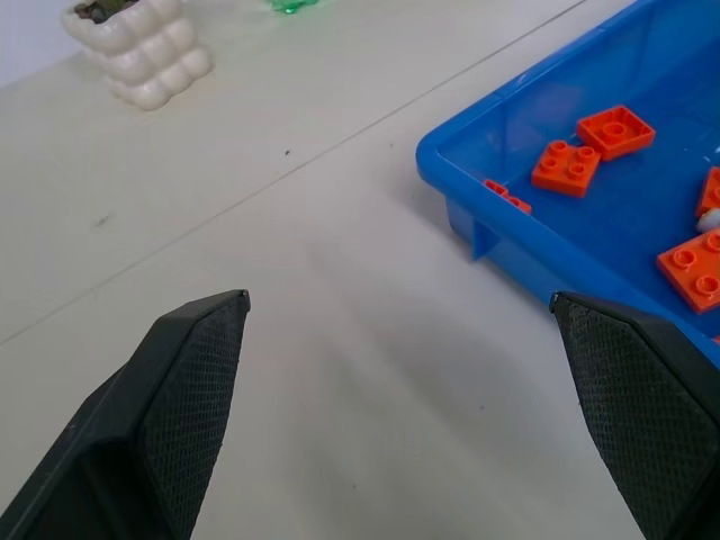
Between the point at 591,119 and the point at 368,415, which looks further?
the point at 591,119

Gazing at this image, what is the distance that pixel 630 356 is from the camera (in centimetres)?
7.2

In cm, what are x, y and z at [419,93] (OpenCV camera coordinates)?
(4.5, -13.6, 33.2)

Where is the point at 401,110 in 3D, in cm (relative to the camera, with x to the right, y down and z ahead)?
(3.1, -12.1, 32.5)

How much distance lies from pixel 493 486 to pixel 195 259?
216mm

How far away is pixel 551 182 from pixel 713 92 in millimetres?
124

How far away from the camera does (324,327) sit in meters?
0.23

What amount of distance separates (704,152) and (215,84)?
0.38 meters

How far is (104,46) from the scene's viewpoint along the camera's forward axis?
14.33 inches

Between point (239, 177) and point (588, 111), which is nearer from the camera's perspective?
point (588, 111)

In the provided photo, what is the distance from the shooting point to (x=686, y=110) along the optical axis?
0.26 metres

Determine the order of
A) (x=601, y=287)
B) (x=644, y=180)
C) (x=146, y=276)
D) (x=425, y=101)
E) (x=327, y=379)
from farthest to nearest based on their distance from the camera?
(x=425, y=101)
(x=146, y=276)
(x=644, y=180)
(x=327, y=379)
(x=601, y=287)

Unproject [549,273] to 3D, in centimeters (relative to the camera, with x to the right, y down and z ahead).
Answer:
(7.1, 0.0, 16.4)

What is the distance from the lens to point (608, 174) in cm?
24.5

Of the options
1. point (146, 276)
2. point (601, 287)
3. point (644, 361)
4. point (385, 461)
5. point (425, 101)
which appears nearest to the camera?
point (644, 361)

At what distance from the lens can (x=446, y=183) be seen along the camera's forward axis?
0.20 metres

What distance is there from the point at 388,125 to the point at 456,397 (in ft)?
0.68

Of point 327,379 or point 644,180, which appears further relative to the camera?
point 644,180

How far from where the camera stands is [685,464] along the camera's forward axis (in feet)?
0.20

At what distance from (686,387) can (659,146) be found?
242mm

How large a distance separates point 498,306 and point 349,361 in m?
0.08

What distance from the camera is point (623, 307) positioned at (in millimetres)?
83

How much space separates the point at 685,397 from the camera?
0.199ft
